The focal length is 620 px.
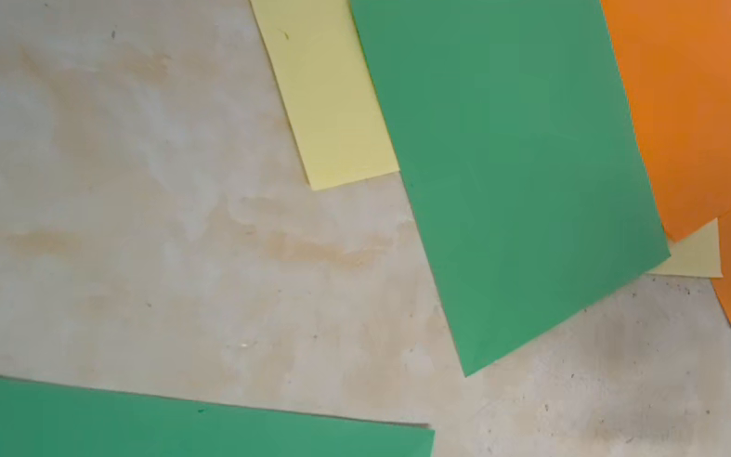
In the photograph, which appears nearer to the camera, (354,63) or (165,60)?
(165,60)

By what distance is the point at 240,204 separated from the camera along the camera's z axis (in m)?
0.28

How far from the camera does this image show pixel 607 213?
0.38 m

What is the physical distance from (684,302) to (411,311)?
0.740 ft

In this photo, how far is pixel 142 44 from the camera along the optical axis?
27.7cm

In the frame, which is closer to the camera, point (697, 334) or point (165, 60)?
point (165, 60)

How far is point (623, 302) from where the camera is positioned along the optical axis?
380mm

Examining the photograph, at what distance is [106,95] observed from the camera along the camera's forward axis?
0.883ft

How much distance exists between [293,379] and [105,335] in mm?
70

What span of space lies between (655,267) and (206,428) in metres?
0.29

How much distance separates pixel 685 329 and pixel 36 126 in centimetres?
38.3

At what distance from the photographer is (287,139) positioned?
0.30 m

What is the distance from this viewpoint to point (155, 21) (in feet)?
0.92

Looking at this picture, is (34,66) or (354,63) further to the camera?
(354,63)

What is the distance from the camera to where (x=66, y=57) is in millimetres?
265

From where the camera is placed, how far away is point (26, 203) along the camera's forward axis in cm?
25.4

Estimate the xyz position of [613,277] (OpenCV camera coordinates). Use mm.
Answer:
(161, 31, 379)

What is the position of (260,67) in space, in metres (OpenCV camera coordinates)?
(-0.041, -0.066, 0.297)

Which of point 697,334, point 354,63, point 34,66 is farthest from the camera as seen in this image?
point 697,334

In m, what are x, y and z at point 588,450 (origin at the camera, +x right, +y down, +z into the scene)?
(0.132, 0.124, 0.352)

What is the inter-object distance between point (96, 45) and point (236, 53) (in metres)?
0.05

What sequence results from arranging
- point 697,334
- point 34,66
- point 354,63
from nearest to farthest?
point 34,66 < point 354,63 < point 697,334

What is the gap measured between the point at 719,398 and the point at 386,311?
281mm
